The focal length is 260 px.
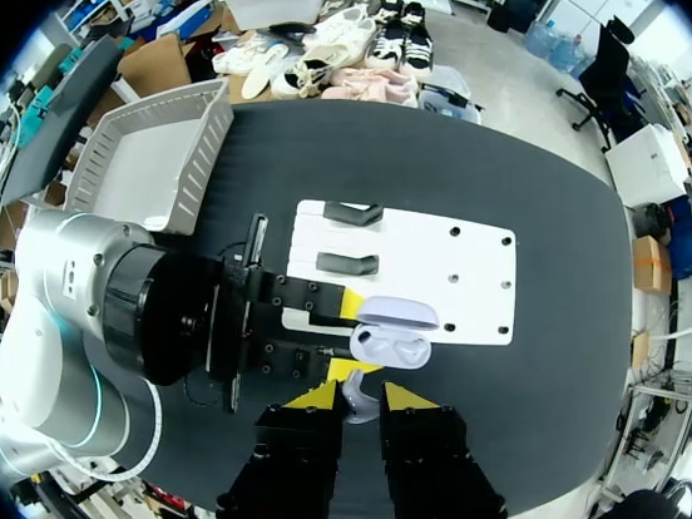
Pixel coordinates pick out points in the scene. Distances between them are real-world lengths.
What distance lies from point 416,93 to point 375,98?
0.468ft

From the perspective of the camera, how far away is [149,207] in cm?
34.7

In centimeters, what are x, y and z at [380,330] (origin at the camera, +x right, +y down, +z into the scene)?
(2.0, 4.2, 15.0)

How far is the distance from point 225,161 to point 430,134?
0.31 meters

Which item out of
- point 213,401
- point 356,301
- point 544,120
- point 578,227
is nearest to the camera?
point 356,301

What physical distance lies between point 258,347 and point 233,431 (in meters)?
0.24

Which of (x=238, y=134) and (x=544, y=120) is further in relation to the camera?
(x=544, y=120)

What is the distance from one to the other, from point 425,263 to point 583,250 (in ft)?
1.04

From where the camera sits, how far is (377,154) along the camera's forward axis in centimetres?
35.2

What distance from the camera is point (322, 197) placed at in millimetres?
339

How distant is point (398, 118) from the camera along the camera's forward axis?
366mm

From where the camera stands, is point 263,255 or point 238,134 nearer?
point 263,255

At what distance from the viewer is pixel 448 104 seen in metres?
1.01

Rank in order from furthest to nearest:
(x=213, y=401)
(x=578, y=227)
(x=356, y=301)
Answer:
(x=578, y=227) > (x=213, y=401) > (x=356, y=301)

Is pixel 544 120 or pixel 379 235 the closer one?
pixel 379 235

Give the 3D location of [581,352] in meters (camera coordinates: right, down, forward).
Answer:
(0.394, 0.147, 0.292)

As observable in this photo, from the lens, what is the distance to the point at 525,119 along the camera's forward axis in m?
1.28

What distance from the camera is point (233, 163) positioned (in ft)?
1.16

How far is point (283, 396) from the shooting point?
0.29m

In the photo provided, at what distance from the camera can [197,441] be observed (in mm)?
276

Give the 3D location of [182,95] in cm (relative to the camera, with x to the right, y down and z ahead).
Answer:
(-27.4, -27.9, 31.6)

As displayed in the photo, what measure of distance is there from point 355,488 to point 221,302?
0.33 meters

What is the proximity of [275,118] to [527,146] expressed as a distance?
43.2cm
